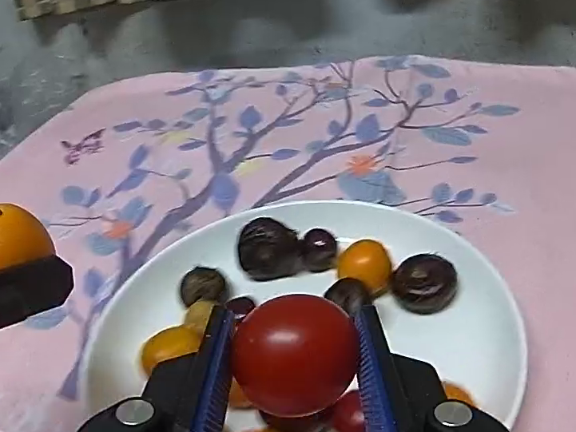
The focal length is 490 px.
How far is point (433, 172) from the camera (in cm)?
42.2
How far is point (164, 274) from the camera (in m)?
0.338
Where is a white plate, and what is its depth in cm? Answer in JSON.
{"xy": [476, 346], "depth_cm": 26.2}
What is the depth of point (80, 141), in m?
0.582
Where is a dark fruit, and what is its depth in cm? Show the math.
Position in the image: (423, 285)
Edge pixels: (391, 283), (457, 283)
Span in the image = 457 - 391 = 66 px
Physical span ≈ 4.2 cm
Depth = focal length · physical span / span in the image = 490 · 4.2 / 66 = 31.2 cm
